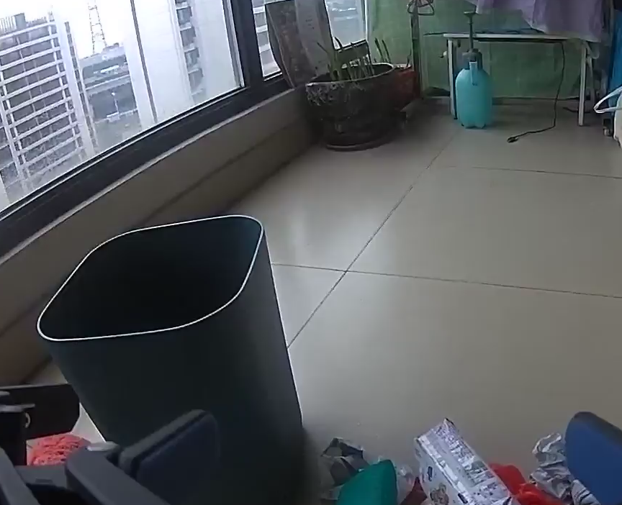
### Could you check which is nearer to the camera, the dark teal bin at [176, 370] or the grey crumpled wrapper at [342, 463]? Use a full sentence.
Of the dark teal bin at [176, 370] and the grey crumpled wrapper at [342, 463], the one in front from the camera's view is the dark teal bin.

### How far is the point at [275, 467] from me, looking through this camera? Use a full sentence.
The picture puts the point at [275, 467] at a depth of 56.7 cm.

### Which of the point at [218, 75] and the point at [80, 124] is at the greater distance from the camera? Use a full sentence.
Of the point at [218, 75] and the point at [80, 124], the more remote from the camera is the point at [218, 75].

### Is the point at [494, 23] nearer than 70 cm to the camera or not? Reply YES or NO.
NO.

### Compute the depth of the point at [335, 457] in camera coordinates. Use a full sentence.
The depth of the point at [335, 457] is 61.3 cm.

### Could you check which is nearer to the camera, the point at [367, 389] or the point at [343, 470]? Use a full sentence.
Of the point at [367, 389] and the point at [343, 470], the lower depth value goes to the point at [343, 470].

